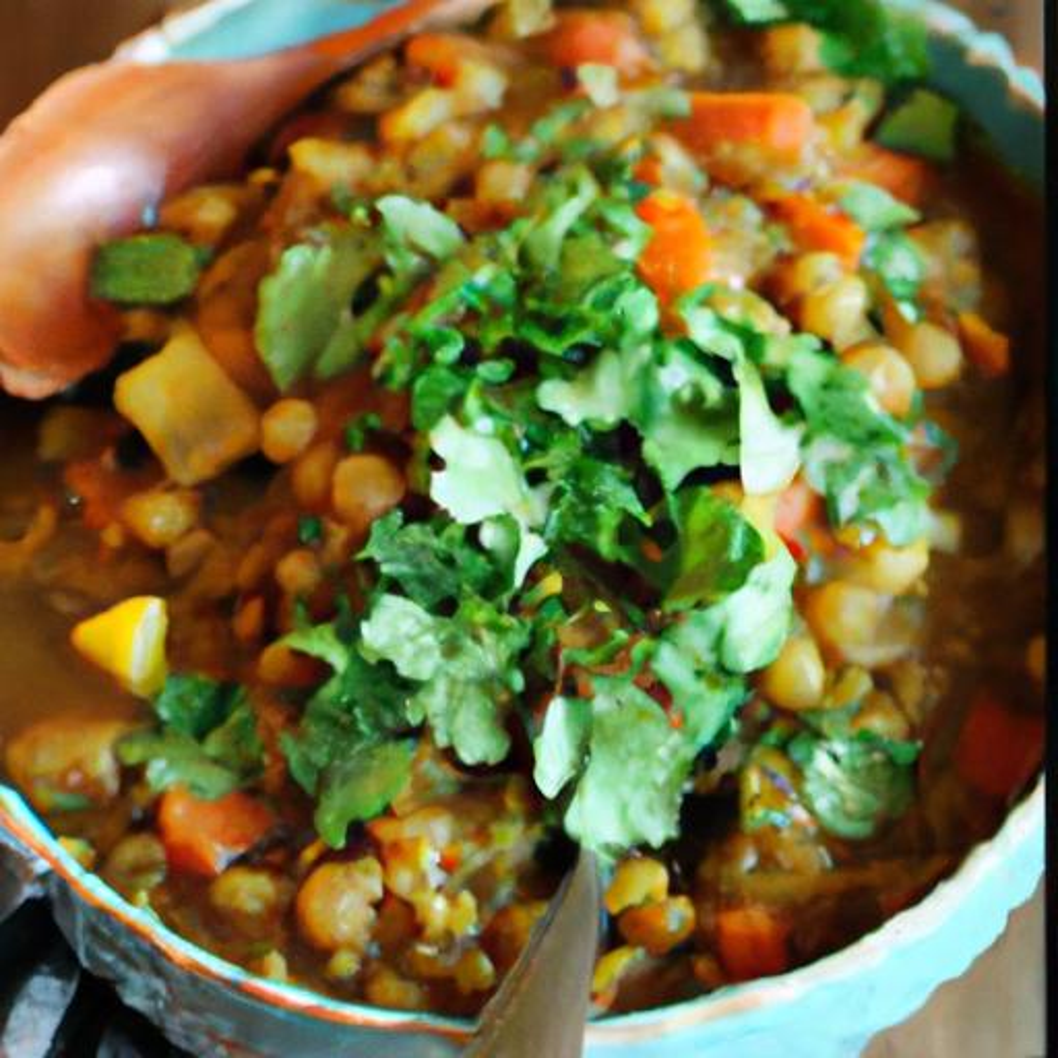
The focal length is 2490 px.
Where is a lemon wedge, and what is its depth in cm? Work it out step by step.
Position in the image: (129, 643)
Edge pixels: (104, 610), (160, 689)
Apparent size = sqrt((160 - 104)^2 + (689 - 610)^2) = 97 px
True size: about 1.4 cm
Depth = focal length * true size / apparent size = 2490 * 1.4 / 97 = 35.9 cm
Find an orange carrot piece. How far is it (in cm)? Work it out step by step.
Position in the image: (747, 122)
Edge pixels: (676, 122), (813, 122)
Apparent size = 813 - 676 = 137 px
True size: about 2.1 cm
Depth = focal length * true size / apparent size = 2490 * 2.1 / 137 = 38.2 cm
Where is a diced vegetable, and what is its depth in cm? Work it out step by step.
Position in the image: (189, 410)
Edge pixels: (147, 358), (230, 465)
Apparent size = sqrt((230 - 147)^2 + (465 - 358)^2) = 135 px
True size: about 2.0 cm
Depth = focal length * true size / apparent size = 2490 * 2.0 / 135 = 36.9 cm
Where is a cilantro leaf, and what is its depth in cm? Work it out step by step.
Position in the image: (858, 451)
Edge pixels: (800, 352), (910, 542)
Apparent size = sqrt((910 - 800)^2 + (542 - 352)^2) = 220 px
True size: about 3.1 cm
Depth = focal length * true size / apparent size = 2490 * 3.1 / 220 = 35.1 cm
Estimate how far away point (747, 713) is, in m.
0.35
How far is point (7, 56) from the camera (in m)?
0.41
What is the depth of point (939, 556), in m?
0.36
